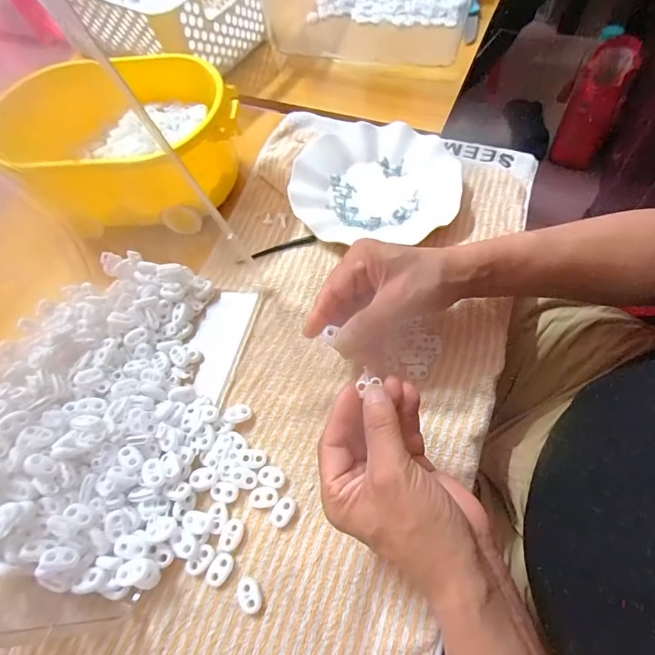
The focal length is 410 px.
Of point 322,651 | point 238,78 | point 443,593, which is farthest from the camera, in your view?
point 238,78

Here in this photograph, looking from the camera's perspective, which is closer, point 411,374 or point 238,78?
point 411,374

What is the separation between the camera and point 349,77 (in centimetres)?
58.4

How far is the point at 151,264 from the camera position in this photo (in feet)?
1.340

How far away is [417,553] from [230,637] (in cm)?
16.9

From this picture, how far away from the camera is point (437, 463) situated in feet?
1.057

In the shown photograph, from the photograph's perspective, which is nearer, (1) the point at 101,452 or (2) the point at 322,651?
(2) the point at 322,651

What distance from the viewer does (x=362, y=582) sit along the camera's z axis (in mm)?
289

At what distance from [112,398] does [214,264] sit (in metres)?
0.165

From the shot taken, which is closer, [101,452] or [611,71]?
[101,452]

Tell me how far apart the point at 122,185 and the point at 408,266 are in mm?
292

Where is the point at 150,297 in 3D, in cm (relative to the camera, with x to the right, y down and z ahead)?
(-16.6, -2.8, 40.1)

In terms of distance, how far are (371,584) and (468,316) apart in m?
0.238

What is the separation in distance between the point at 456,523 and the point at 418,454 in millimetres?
69

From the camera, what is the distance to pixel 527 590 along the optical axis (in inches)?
11.94

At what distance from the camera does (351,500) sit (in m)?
0.245

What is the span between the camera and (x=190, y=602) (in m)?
0.299

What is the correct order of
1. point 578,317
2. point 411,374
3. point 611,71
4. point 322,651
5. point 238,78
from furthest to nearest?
point 611,71
point 238,78
point 578,317
point 411,374
point 322,651

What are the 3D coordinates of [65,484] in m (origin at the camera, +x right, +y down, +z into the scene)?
(-0.194, 0.117, 0.313)

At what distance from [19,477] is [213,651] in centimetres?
18.7

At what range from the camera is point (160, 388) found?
0.363m

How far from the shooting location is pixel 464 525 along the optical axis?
0.715 ft

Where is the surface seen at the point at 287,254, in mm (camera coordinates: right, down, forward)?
(-41, -77, 440)
